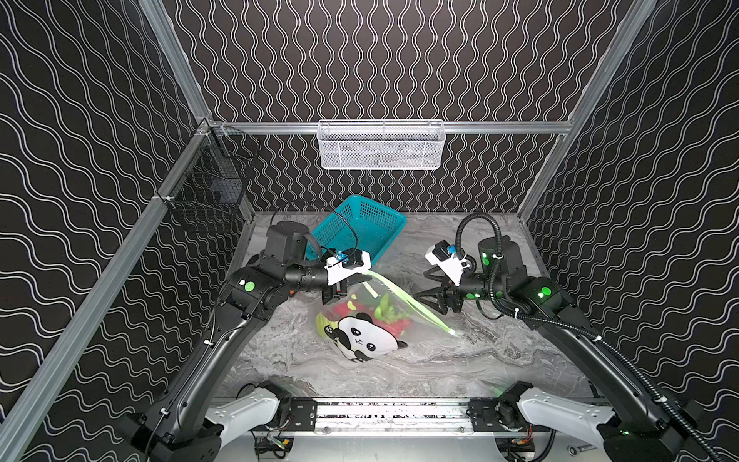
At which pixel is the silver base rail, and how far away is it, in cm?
(308, 417), 75.3 cm
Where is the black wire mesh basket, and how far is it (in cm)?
(204, 188), 95.4 cm
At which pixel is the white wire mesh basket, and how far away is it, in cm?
(382, 144), 104.3 cm
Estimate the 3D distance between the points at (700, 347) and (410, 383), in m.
0.624
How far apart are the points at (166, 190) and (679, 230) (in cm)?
118.8
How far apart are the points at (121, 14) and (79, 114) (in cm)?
28.4
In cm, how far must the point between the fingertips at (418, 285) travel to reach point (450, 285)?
10.1
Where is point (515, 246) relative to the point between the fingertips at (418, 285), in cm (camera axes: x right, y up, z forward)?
14.6, 9.3, -16.5
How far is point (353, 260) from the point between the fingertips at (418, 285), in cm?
24.9
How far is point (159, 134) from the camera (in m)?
0.746
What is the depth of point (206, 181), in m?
0.966
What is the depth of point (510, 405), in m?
0.665
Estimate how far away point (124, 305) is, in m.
0.637
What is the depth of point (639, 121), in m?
0.721
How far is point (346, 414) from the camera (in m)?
0.775
